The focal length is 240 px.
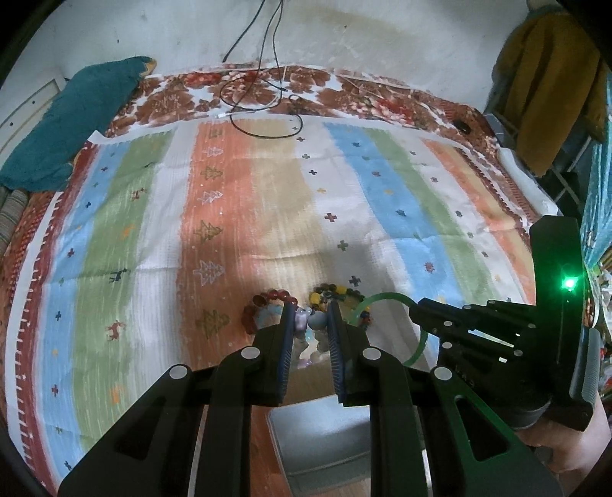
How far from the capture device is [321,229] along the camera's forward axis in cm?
35.0

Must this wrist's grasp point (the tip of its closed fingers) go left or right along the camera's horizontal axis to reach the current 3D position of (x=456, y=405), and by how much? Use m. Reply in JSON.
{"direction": "right", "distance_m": 0.044}

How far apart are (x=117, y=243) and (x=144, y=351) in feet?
0.574

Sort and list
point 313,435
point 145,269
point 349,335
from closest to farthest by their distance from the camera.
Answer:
point 349,335
point 313,435
point 145,269

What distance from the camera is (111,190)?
0.317m

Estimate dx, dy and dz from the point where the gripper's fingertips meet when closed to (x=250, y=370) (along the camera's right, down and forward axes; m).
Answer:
(-0.019, 0.004, -0.062)

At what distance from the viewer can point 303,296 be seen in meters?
0.290

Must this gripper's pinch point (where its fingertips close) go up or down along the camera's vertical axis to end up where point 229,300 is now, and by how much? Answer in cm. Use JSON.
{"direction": "down", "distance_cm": 2.2}

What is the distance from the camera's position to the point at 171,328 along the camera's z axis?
22.5cm

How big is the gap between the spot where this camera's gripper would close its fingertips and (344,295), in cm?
17.4

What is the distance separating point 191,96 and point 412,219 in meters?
0.689

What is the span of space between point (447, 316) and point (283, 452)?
207 mm

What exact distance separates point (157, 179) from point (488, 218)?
2.481 feet

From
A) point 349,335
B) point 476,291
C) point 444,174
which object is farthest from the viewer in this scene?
point 444,174

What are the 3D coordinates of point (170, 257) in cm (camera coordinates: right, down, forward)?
(-18.6, 0.6, 27.4)

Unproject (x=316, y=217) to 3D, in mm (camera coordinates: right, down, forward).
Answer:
(9, -54, 362)

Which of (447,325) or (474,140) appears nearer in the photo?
(447,325)

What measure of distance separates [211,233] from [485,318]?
0.333 metres

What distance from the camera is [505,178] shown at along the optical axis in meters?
0.692

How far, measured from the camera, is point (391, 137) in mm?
594

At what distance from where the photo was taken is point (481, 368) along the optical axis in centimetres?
9.6

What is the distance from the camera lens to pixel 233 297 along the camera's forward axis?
0.267 m

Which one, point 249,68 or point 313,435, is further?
point 249,68

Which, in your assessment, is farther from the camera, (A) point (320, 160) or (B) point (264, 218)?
(A) point (320, 160)

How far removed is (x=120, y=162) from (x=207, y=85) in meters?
0.399

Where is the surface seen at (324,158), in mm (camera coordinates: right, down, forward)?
(31, -193, 457)

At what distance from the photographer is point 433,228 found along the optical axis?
1.314ft
